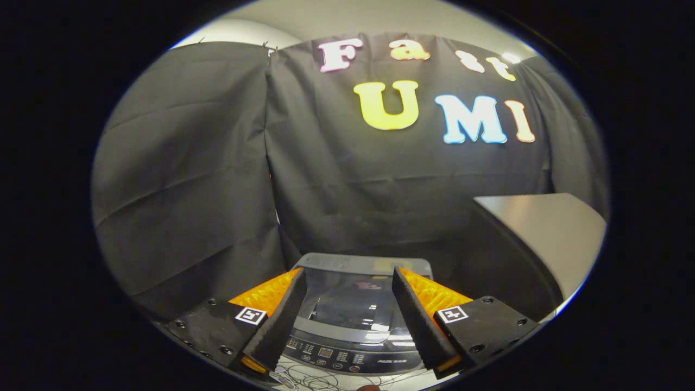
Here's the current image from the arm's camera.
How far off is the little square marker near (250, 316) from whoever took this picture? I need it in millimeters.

60

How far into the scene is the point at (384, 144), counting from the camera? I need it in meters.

0.80

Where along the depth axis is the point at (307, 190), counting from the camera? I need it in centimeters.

83

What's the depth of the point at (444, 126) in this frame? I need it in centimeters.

71

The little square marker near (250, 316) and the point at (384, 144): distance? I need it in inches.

34

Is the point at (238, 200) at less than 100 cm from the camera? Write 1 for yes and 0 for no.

1

